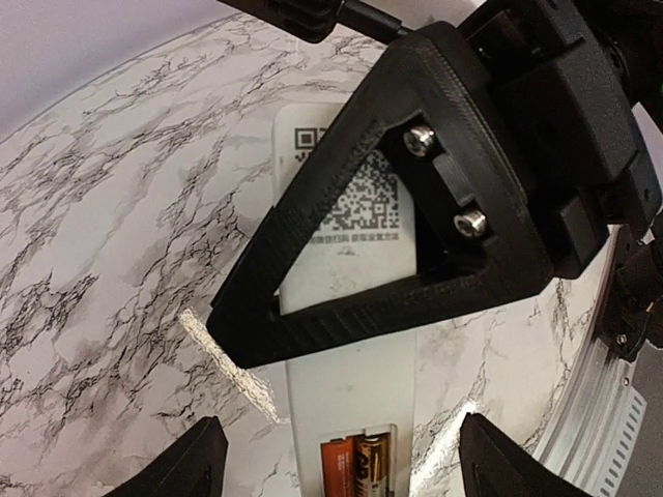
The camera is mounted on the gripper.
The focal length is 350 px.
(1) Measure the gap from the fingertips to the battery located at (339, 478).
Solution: 14 millimeters
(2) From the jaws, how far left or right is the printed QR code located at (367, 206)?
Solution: 6 millimeters to the right
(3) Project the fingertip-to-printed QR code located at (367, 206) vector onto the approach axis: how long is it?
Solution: 18 millimeters
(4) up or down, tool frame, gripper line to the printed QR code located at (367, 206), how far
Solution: 63 millimeters up
